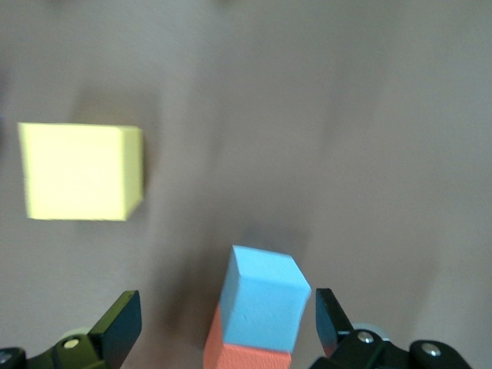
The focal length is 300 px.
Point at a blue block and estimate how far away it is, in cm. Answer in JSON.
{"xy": [265, 294], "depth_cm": 22.6}
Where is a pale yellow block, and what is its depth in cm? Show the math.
Pixel: (82, 168)
Edges: (79, 219), (81, 125)
Size in pixels = √((81 − 79)² + (219 − 125)²) = 94 px
Real size ≈ 6.4 cm
Depth = focal length × real size ÷ size in pixels = 300 × 6.4 ÷ 94 = 20.4 cm
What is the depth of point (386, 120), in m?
0.276
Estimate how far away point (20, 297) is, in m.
0.263
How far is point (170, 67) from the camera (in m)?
0.242
